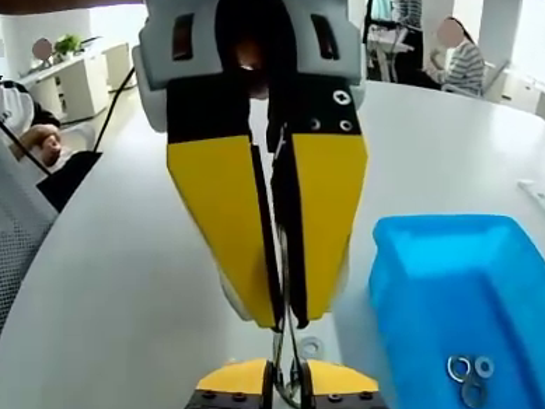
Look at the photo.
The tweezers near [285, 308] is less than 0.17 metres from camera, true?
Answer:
Yes
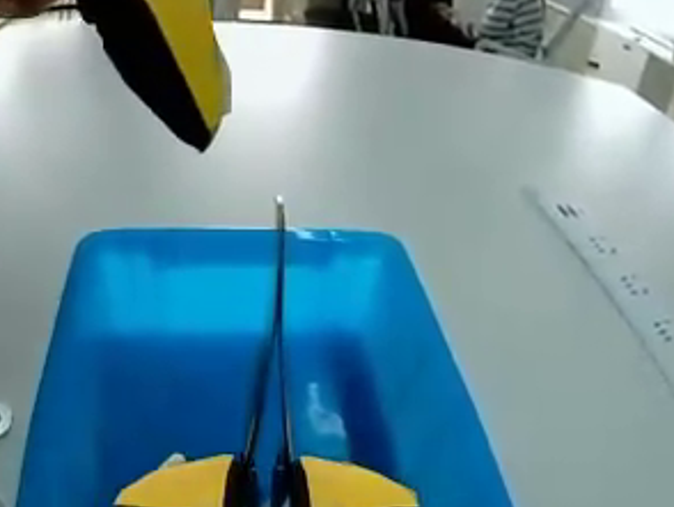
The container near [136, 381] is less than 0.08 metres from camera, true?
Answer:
No
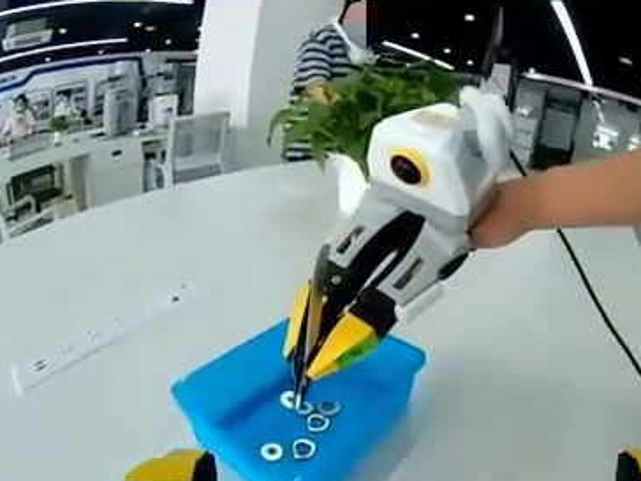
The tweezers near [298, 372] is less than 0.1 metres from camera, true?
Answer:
No
